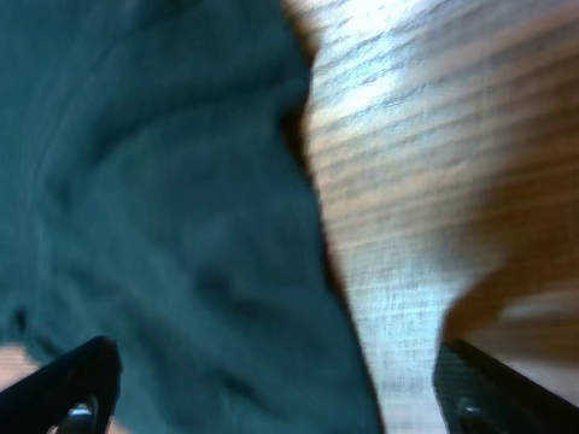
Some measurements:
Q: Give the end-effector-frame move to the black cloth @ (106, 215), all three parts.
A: left by 57 mm; up by 17 mm; forward by 46 mm
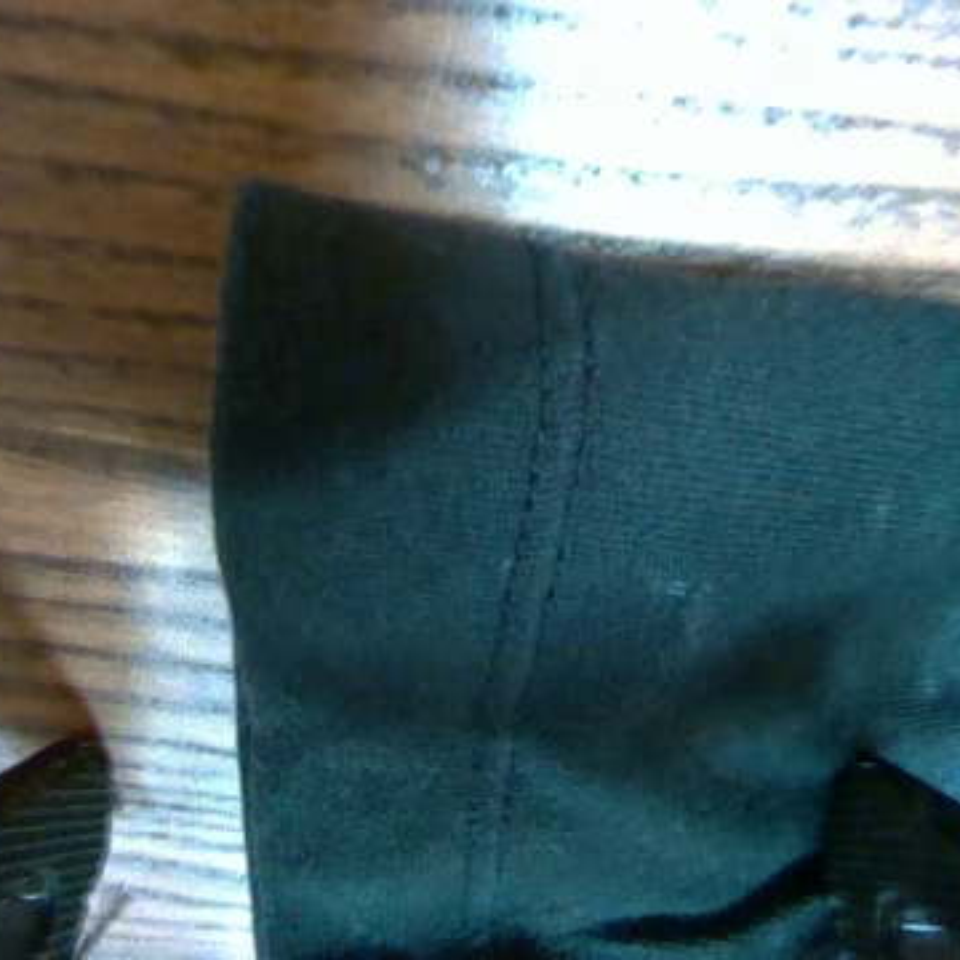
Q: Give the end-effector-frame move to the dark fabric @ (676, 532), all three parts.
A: right by 20 mm; up by 31 mm; forward by 2 mm
